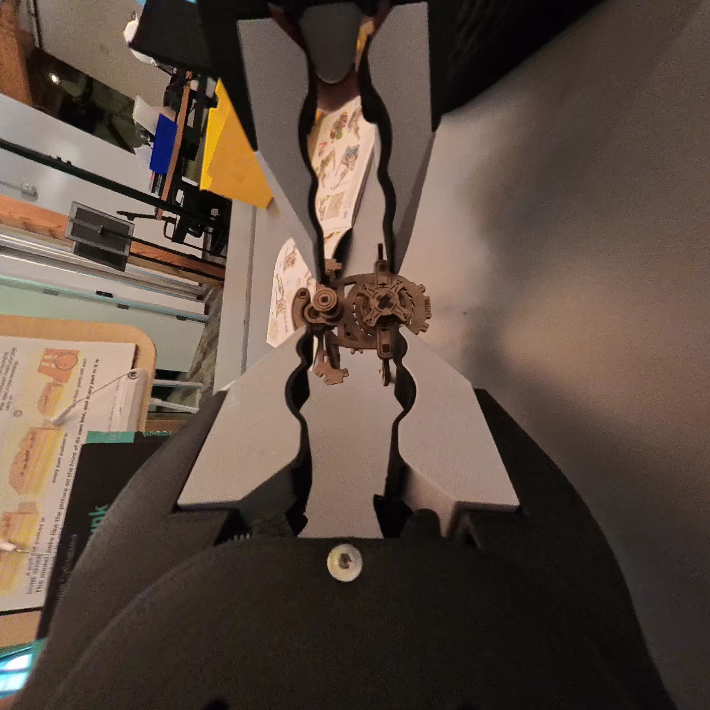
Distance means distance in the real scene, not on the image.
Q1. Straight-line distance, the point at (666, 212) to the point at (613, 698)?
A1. Estimated: 157 mm.

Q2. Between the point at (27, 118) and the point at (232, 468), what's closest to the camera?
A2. It looks like the point at (232, 468) is nearer.

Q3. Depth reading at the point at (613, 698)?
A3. It's about 37 mm away.

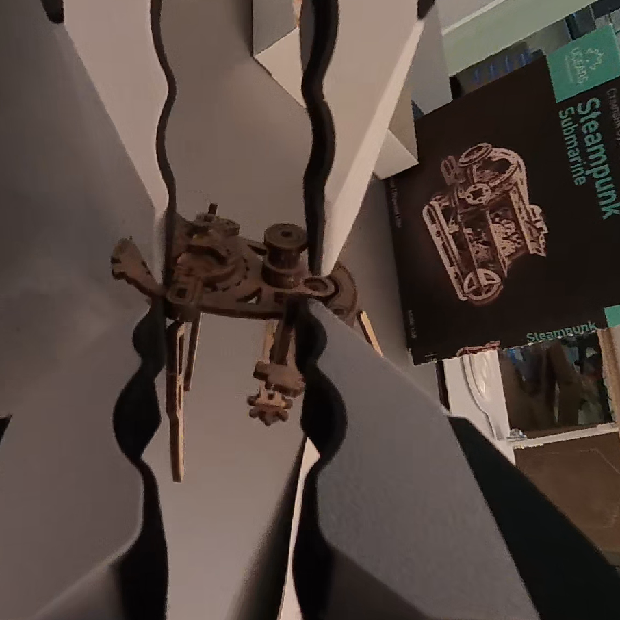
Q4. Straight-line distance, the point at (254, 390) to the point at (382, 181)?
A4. Estimated: 273 mm.

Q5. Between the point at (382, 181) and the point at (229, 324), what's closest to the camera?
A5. It looks like the point at (229, 324) is nearer.

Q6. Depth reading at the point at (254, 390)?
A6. It's about 267 mm away.

